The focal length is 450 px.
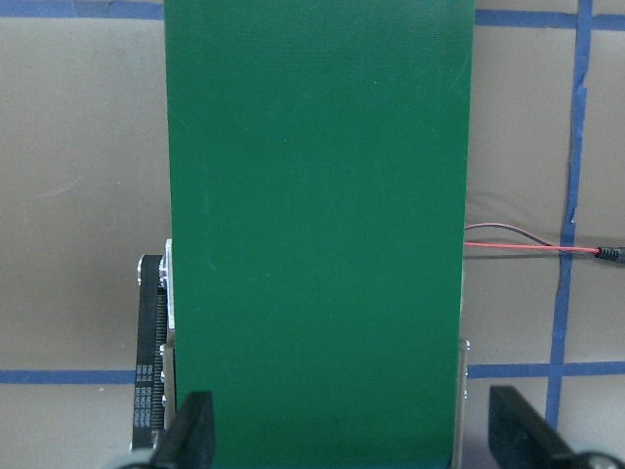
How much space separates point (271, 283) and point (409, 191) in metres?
0.084

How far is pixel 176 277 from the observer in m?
0.229

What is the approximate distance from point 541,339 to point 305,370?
0.182 meters

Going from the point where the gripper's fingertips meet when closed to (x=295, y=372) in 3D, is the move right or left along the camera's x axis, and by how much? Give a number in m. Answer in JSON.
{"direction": "left", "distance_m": 0.022}

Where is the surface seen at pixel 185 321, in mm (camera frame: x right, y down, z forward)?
(-66, 45, 233)

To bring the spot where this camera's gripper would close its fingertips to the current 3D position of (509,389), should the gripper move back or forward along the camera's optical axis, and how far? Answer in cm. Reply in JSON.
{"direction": "back", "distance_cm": 2.0}

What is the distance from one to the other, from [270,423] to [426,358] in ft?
0.296

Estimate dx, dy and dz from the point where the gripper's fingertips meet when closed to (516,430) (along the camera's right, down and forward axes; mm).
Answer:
(44, -4, -36)

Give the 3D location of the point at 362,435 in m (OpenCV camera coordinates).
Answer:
(0.026, 0.108, 0.245)

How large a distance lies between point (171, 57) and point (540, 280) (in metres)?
0.270

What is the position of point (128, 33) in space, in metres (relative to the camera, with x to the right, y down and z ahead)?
(-0.116, -0.125, 0.282)

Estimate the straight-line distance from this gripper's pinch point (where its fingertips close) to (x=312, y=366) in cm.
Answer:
8.1

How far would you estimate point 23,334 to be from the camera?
0.305 m

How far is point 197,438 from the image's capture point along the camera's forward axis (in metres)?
0.127

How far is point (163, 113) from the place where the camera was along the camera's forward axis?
289 millimetres

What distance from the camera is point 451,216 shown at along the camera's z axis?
0.229 m

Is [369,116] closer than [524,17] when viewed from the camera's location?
Yes

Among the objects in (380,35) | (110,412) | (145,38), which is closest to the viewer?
(380,35)

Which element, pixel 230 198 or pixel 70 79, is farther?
pixel 70 79

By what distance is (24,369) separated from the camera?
0.308m

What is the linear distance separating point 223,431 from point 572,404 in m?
0.250

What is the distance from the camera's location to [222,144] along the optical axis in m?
0.222

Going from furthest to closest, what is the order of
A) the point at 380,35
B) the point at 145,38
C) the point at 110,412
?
the point at 110,412 > the point at 145,38 > the point at 380,35

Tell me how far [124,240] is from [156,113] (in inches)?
3.35

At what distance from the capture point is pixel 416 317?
23.6 centimetres

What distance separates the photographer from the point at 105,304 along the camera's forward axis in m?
0.304

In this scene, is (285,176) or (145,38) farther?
(145,38)
